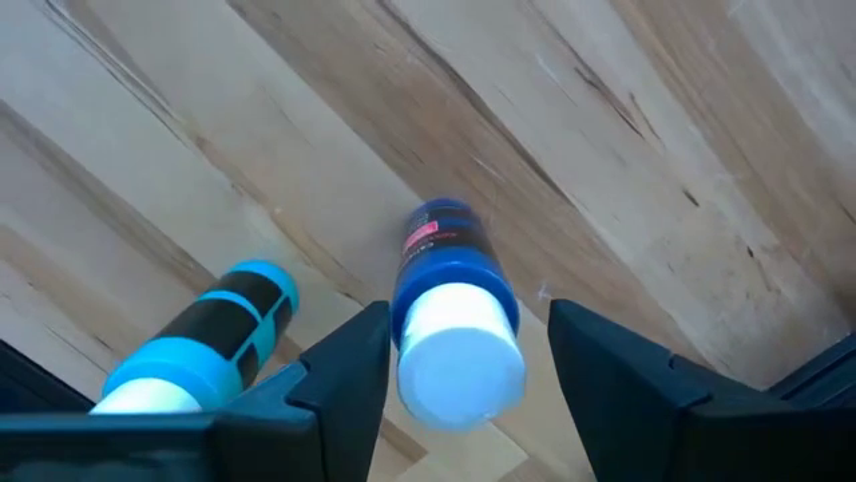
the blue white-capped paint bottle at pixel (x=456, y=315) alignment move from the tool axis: Left 0.6 cm and up 1.1 cm.
